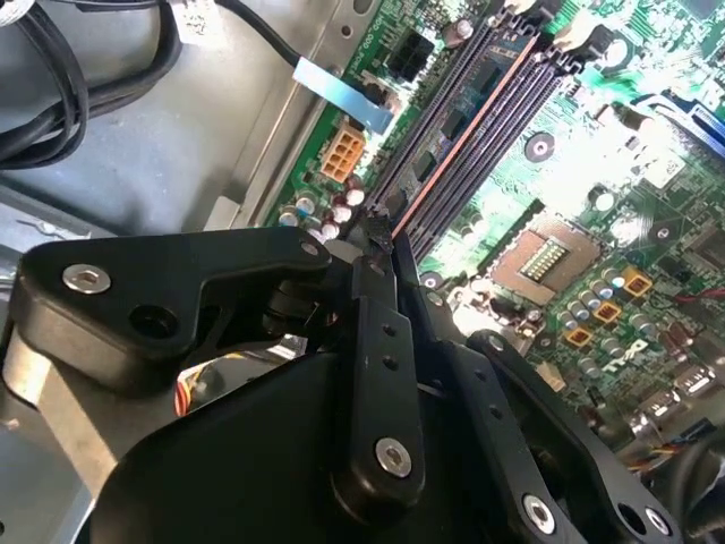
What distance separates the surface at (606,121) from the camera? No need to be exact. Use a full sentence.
The surface at (606,121) has a depth from the camera of 7 in.
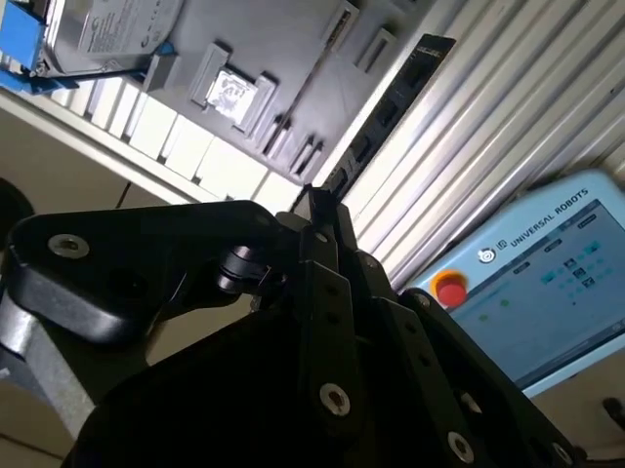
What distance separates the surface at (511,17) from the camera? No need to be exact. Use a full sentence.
The surface at (511,17) has a depth from the camera of 12 in.
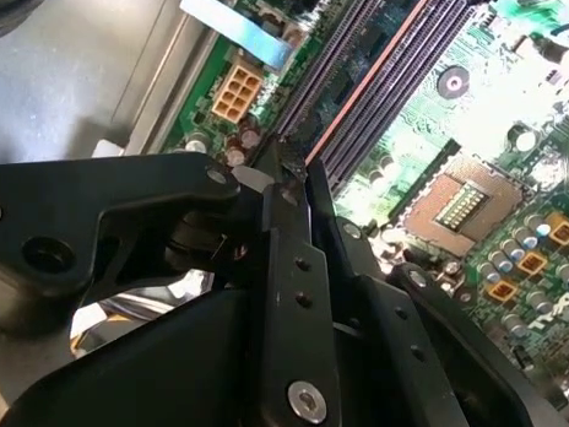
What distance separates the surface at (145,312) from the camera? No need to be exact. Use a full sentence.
The surface at (145,312) has a depth from the camera of 9 in.
